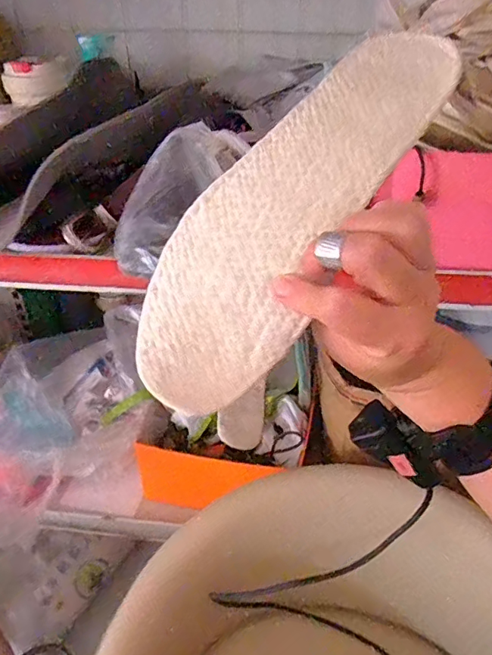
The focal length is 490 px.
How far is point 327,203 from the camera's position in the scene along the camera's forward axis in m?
0.252

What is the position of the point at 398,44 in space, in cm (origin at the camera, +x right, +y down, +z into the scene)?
(9.0, -16.7, 28.9)

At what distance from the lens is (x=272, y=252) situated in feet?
0.827

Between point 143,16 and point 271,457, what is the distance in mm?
593

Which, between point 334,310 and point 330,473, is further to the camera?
point 330,473

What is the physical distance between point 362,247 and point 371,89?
0.374ft

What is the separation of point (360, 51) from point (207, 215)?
5.42 inches

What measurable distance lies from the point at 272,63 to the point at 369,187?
16.63 inches

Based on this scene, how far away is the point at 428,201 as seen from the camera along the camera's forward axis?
420mm

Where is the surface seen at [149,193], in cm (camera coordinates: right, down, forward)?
(-8.9, -12.4, 45.3)

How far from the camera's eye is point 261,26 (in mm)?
619

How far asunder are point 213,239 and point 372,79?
130 mm

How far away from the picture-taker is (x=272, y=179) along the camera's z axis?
25.7cm

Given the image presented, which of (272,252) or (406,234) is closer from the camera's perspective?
(406,234)

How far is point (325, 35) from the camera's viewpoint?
1.968 feet

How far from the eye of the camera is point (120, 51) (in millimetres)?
645

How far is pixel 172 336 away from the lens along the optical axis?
0.252 meters

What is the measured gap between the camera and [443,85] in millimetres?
264

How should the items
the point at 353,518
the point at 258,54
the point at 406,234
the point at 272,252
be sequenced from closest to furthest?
the point at 406,234 < the point at 272,252 < the point at 353,518 < the point at 258,54

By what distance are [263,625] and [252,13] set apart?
74.3 cm

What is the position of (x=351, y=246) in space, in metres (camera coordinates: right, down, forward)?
(0.046, -0.036, 0.215)

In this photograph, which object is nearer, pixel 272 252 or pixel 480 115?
pixel 272 252

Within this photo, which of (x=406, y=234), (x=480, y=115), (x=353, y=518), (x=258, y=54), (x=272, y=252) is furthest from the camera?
(x=258, y=54)
